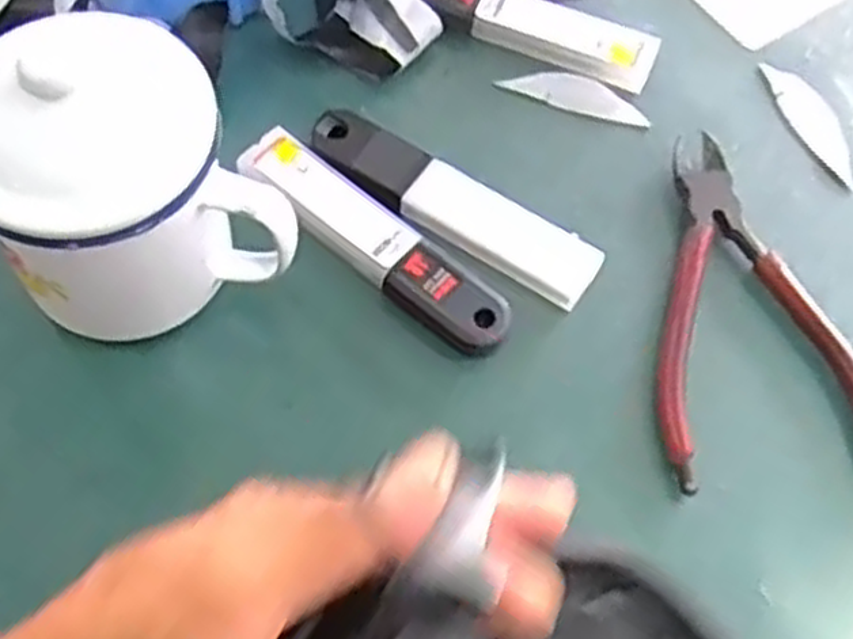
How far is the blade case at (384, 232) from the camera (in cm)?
38.3
